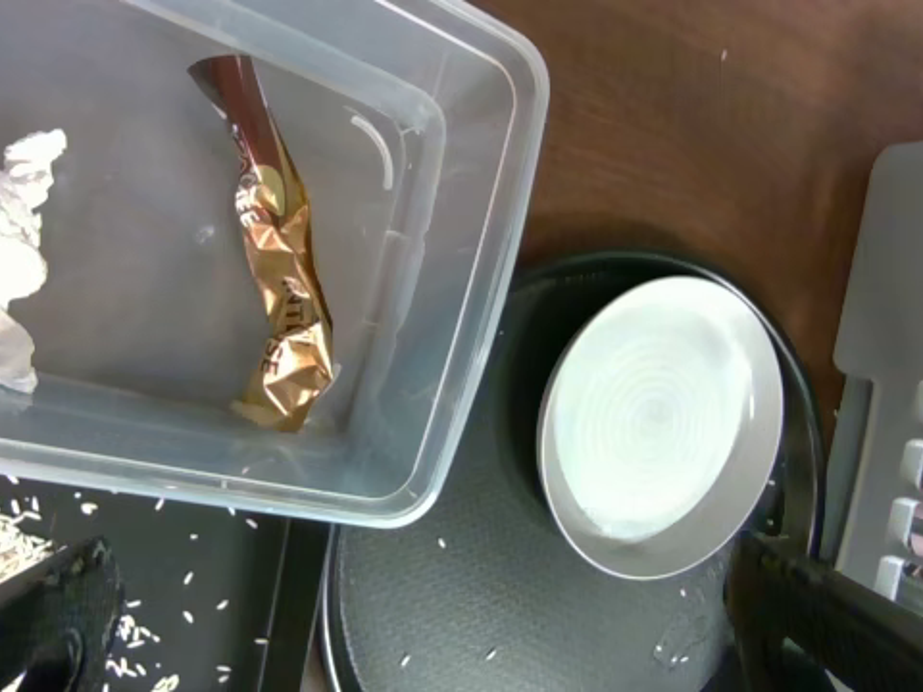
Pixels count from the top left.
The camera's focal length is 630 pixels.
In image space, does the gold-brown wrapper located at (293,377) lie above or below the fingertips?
above
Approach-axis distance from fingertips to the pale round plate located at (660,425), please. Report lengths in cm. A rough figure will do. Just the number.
27
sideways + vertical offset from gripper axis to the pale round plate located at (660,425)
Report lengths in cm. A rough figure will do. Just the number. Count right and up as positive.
15, -15
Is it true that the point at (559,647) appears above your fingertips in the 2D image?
no
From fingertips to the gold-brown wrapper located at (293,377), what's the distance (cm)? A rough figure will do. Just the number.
19
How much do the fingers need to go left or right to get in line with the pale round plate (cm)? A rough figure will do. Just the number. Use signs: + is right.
15
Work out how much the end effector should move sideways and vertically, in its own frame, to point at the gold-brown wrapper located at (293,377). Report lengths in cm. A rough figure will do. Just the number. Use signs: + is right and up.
-6, -6
